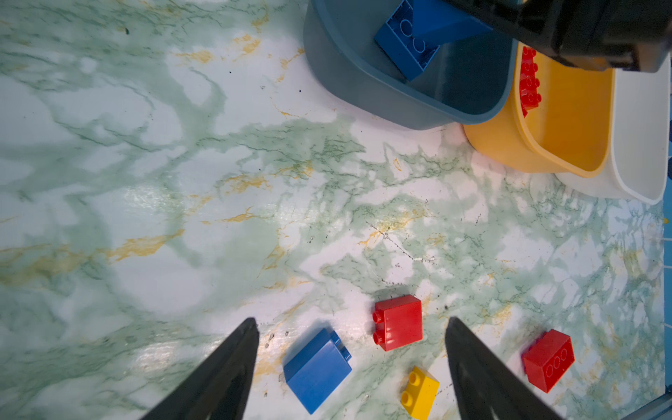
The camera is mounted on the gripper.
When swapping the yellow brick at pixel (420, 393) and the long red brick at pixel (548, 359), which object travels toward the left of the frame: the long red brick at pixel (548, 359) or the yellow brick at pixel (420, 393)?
The long red brick.
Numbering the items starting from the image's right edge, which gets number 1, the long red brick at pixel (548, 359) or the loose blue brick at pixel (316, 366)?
The long red brick.
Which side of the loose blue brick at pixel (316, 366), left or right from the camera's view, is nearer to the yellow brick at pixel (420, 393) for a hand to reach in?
Right.
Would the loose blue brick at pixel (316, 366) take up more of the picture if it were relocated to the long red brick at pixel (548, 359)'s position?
No.
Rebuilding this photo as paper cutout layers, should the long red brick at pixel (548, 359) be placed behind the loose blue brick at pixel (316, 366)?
Yes.
